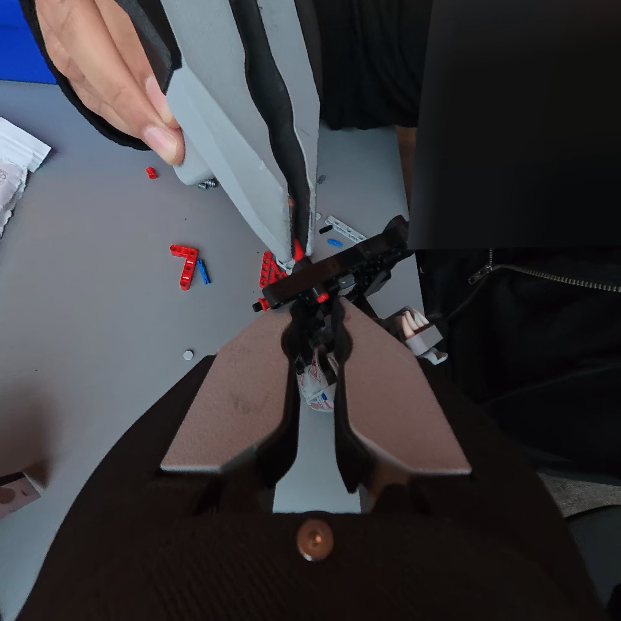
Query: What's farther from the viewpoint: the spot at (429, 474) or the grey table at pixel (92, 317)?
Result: Looks like the grey table at pixel (92, 317).
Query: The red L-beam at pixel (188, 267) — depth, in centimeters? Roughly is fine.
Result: Maybe 29 cm.
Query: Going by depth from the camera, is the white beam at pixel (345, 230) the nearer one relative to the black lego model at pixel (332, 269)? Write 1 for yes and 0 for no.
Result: 0
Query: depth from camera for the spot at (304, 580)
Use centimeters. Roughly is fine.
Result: Roughly 4 cm from the viewpoint.
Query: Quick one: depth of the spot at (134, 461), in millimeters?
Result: 65 mm.
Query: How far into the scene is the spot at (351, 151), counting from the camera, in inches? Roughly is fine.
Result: Close to 16 in.
